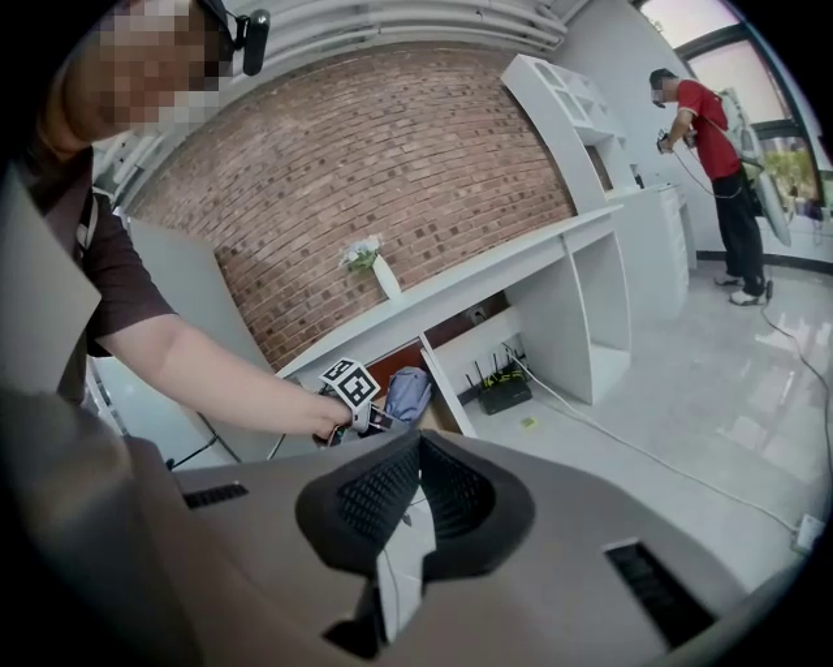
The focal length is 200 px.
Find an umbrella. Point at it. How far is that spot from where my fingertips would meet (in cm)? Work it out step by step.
Where the fingertips would meet: at (407, 427), depth ≈ 10.7 cm
Umbrella: at (406, 392), depth ≈ 40.4 cm
Ahead = object depth − fingertip depth = 40.4 − 10.7 = 29.7 cm
Right of the fingertips ≈ -1.9 cm
Down from the fingertips ≈ 6.9 cm
Total distance = √(ahead² + right² + down²) = √(29.7² + (-1.9)² + 6.9²) = 30.6 cm
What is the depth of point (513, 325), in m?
0.98
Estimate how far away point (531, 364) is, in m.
1.03
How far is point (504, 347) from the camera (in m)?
1.03
